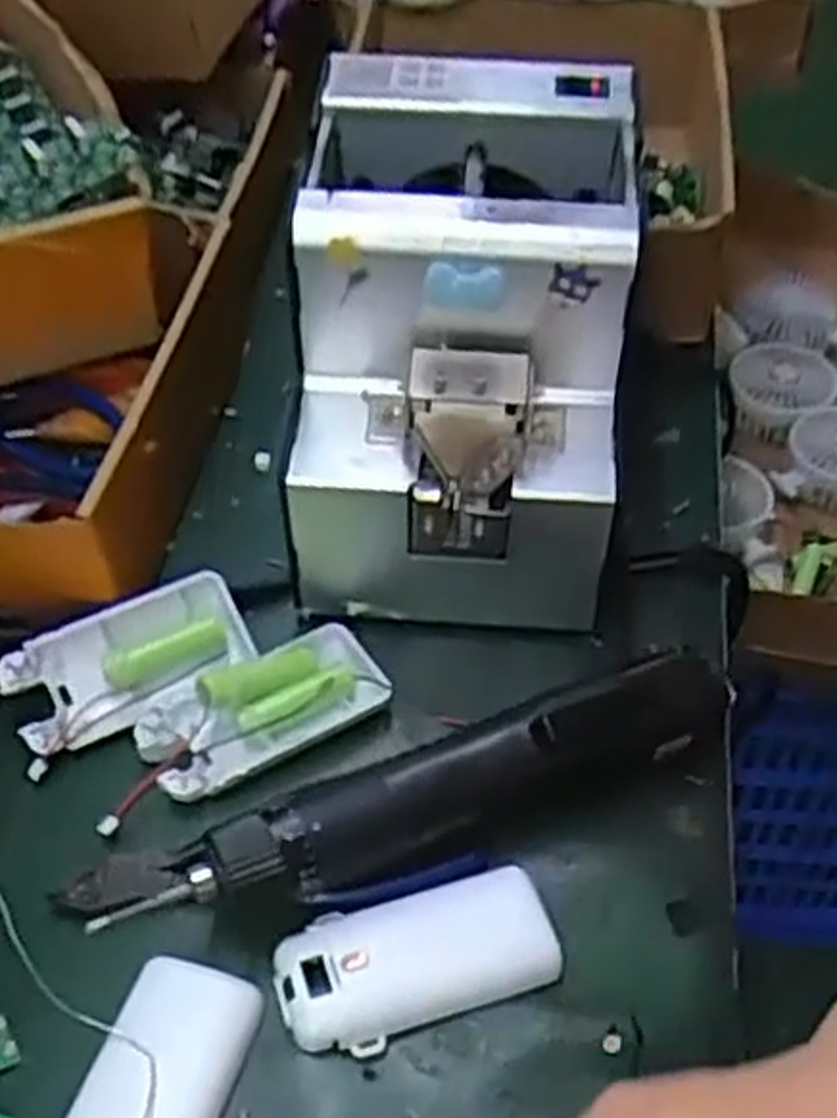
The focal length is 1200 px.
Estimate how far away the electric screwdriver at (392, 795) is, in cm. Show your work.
Edges: (88, 932), (724, 687)
Physical size parallel to the image plane: about 24.1 cm
Apparent size = sqrt((724 - 88)^2 + (932 - 687)^2) = 682 px
Depth = focal length * physical size / apparent size = 1200 * 24.1 / 682 = 42.4 cm
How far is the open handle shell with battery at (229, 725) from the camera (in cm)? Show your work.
Edges: (96, 829), (391, 683)
Physical size parallel to the image plane: about 12.4 cm
Apparent size = sqrt((391 - 96)^2 + (829 - 683)^2) = 329 px
Depth = focal length * physical size / apparent size = 1200 * 12.4 / 329 = 45.2 cm
